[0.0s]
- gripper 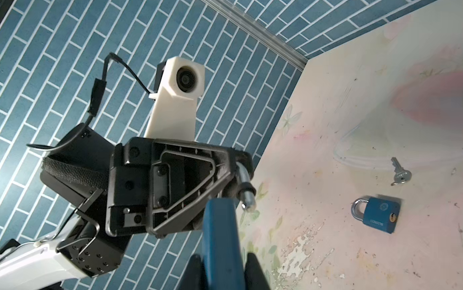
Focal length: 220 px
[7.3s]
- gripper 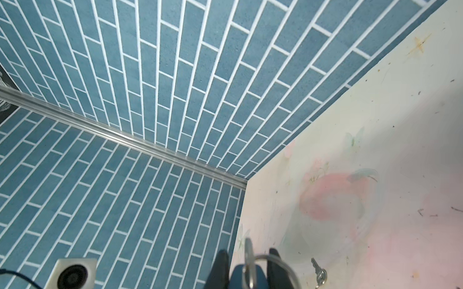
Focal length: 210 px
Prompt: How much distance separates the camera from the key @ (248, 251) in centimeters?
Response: 8.4

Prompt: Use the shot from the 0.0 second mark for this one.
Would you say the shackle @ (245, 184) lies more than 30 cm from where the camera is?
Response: No

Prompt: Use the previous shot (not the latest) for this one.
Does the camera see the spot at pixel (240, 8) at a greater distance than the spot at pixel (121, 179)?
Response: Yes

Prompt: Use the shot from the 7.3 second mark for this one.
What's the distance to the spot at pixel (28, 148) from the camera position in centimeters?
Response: 70.8

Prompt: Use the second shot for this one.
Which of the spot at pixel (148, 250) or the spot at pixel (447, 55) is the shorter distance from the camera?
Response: spot at pixel (447, 55)

